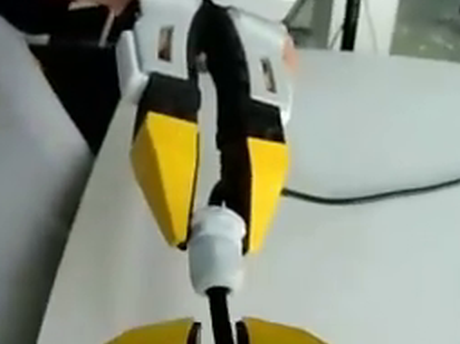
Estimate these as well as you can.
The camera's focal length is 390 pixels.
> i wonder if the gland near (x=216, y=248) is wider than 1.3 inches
no
